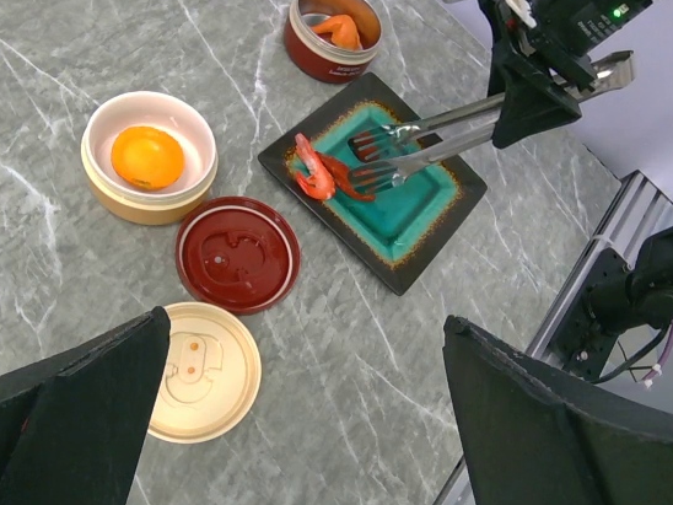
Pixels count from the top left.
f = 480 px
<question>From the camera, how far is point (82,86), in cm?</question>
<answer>47.7 cm</answer>
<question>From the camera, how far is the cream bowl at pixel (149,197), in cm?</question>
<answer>40.2 cm</answer>
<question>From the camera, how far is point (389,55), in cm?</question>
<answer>66.4 cm</answer>
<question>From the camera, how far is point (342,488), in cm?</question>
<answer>41.9 cm</answer>
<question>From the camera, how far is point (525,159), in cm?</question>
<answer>68.5 cm</answer>
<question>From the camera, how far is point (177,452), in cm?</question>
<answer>38.2 cm</answer>
